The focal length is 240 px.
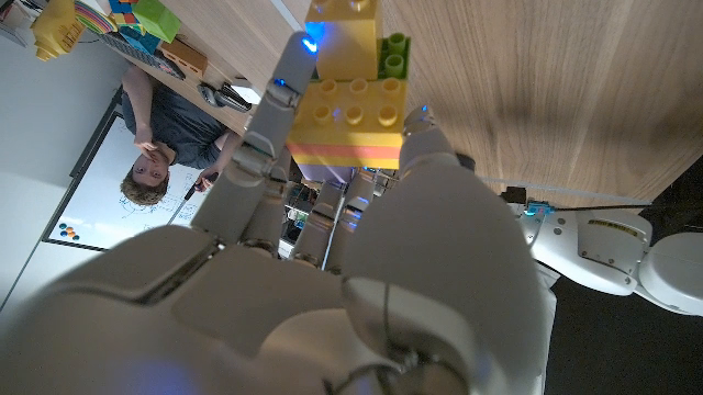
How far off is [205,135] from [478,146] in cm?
144.5

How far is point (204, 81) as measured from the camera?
83.4 centimetres

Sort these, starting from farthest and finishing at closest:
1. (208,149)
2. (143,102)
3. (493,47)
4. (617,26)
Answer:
(208,149)
(143,102)
(493,47)
(617,26)

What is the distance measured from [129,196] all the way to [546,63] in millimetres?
1700

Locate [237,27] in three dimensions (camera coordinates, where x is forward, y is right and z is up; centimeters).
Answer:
(42.2, -18.8, 28.1)

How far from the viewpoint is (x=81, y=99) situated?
1.443 meters

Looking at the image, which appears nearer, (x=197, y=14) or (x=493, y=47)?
(x=493, y=47)

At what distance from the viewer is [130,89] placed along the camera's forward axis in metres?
1.184

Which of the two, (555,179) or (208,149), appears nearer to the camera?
(555,179)

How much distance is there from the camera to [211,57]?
0.653 meters

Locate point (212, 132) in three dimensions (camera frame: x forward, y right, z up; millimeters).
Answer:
(1413, -778, 383)

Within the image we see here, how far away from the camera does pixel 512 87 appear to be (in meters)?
0.311

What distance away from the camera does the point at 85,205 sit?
144.6 centimetres

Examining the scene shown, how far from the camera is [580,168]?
398mm

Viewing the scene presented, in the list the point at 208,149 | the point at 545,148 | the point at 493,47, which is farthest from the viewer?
the point at 208,149

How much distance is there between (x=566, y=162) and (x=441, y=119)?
0.211 m

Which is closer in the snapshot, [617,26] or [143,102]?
[617,26]

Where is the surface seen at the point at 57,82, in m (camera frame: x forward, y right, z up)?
(1.390, -1.648, 0.637)

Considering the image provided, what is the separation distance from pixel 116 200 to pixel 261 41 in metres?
1.738

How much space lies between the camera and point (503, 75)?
30.1 cm

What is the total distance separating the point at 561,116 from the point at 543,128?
0.033 meters

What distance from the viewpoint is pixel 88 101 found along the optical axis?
1456 mm

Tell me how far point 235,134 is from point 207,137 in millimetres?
168
